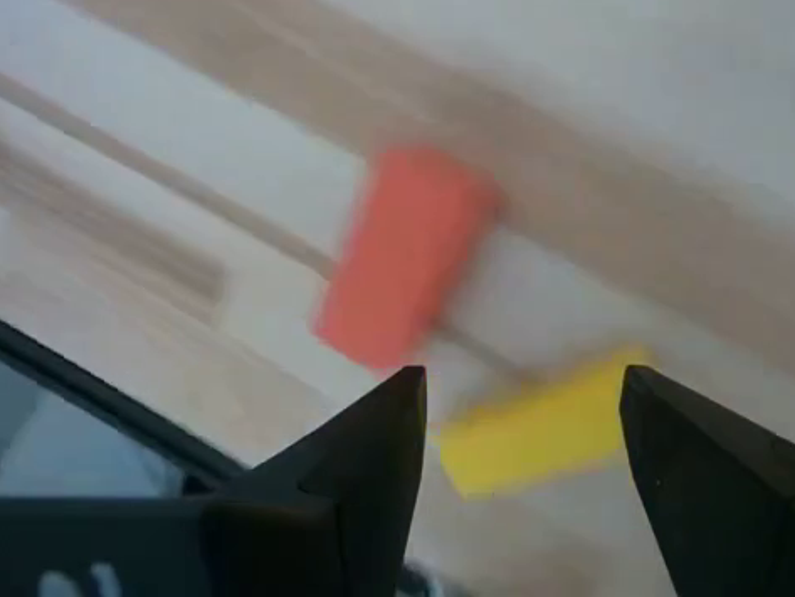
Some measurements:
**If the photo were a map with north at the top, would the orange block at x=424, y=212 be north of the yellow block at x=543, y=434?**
Yes.

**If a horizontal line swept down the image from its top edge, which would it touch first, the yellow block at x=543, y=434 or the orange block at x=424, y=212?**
The orange block.

